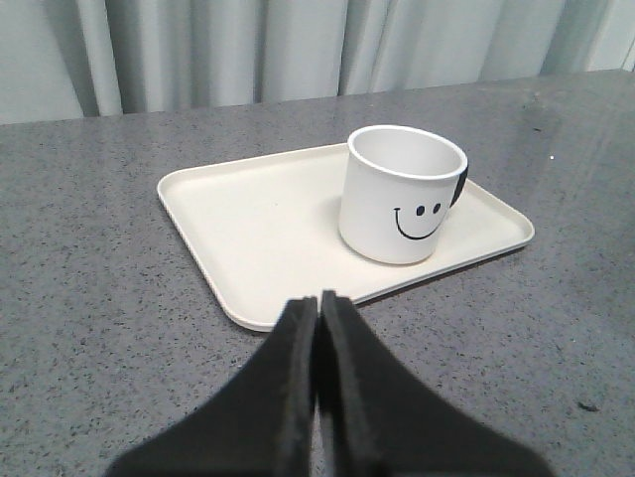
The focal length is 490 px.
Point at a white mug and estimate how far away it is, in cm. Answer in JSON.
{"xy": [393, 226], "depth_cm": 36.8}
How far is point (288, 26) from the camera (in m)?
0.65
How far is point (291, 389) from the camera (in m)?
0.08
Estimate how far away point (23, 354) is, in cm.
29.0
